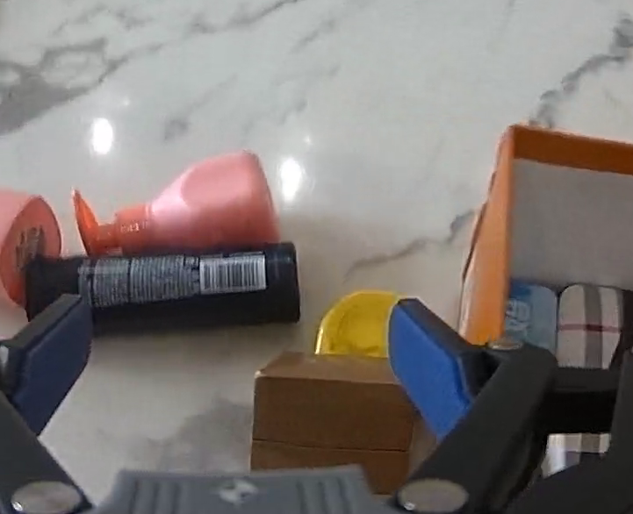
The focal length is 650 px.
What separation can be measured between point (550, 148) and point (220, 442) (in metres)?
0.191

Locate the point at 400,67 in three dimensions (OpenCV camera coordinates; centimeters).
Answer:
(5.9, -12.8, 43.6)

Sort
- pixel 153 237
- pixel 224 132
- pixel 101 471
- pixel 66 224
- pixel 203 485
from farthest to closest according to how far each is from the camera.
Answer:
pixel 224 132
pixel 66 224
pixel 153 237
pixel 101 471
pixel 203 485

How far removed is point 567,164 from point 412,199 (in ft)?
0.436

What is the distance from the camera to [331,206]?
371 mm

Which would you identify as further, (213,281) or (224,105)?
(224,105)

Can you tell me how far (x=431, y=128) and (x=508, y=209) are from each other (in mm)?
196

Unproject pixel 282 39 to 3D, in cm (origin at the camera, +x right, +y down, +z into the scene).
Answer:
(-2.3, -15.7, 45.7)

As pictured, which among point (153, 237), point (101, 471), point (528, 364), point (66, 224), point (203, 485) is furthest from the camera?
point (66, 224)

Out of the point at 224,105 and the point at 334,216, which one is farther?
the point at 224,105

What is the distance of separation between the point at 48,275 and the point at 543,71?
34.7 cm

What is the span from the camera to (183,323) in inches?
12.17

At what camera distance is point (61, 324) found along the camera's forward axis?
0.109 metres

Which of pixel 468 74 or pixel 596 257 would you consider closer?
pixel 596 257

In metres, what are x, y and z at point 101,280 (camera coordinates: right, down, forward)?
(-0.103, 0.013, 0.306)

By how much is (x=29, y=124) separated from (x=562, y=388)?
41.2 cm

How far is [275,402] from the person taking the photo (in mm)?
236

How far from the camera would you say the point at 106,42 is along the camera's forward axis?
46.2 centimetres

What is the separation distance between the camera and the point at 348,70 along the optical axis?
1.431 ft

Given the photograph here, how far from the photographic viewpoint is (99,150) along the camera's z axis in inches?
15.72

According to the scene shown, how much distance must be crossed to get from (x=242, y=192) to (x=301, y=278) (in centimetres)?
5.7

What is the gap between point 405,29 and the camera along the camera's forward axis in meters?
0.460

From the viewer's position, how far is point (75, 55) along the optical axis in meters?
0.456
